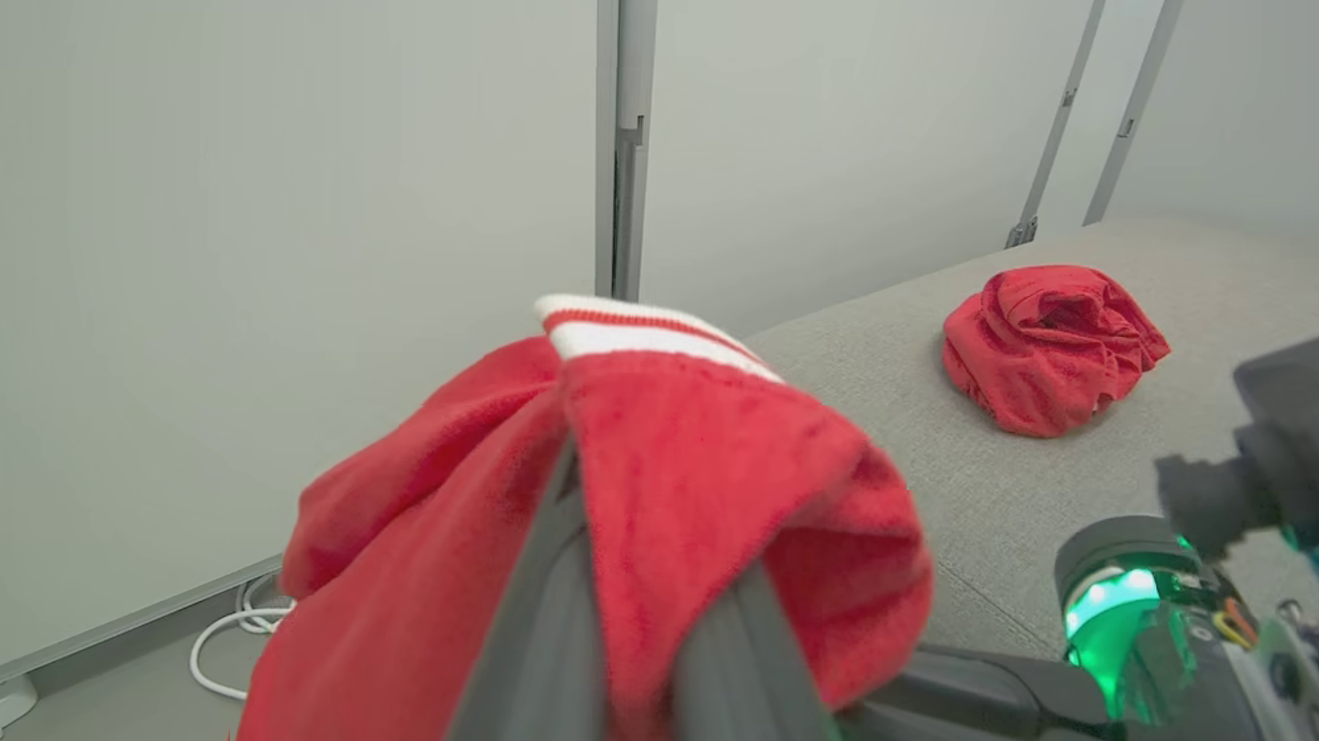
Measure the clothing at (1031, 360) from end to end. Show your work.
Actual size ≈ 13.6 cm
Endpoints: (980, 405), (1119, 284)
Size in the image = √((1119 - 980)² + (405 - 284)²) = 184 px
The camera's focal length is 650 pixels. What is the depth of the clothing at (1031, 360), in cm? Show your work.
Depth = focal length × actual size / size in the image = 650 × 13.6 / 184 = 48.0 cm
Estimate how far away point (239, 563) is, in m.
0.68
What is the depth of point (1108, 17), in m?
1.22
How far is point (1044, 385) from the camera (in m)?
0.44
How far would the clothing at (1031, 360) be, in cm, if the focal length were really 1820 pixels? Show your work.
Depth = focal length × actual size / size in the image = 1820 × 13.6 / 184 = 134.5 cm
